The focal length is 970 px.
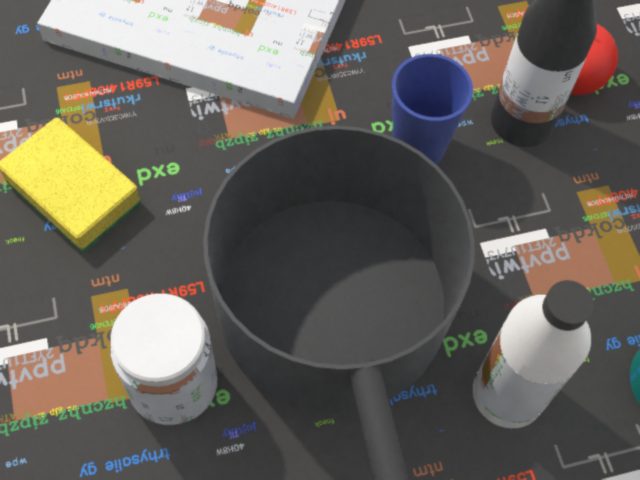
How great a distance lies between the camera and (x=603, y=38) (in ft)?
2.869

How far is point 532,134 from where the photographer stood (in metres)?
0.873

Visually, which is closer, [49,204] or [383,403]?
[383,403]

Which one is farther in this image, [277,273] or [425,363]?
[277,273]

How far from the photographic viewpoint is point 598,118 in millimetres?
909

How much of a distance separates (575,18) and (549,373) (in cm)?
28.0

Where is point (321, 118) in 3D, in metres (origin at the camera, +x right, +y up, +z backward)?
(0.001, 0.113, -0.899)

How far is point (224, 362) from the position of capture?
31.07 inches

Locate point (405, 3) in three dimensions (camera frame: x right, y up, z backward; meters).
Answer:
(0.085, 0.235, -0.963)

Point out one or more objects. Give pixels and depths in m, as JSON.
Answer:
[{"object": "sponge", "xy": [70, 184], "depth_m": 0.824}, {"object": "bottle", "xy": [534, 355], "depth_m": 0.649}]

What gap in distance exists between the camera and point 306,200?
33.40 inches

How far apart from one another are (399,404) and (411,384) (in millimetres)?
19

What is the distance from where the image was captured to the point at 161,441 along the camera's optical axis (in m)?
0.758

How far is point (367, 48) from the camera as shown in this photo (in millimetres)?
937

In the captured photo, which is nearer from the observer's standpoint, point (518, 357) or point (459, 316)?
point (518, 357)

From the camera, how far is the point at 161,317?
690 millimetres

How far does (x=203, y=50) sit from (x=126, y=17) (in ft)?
0.271

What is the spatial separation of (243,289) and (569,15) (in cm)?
34.1
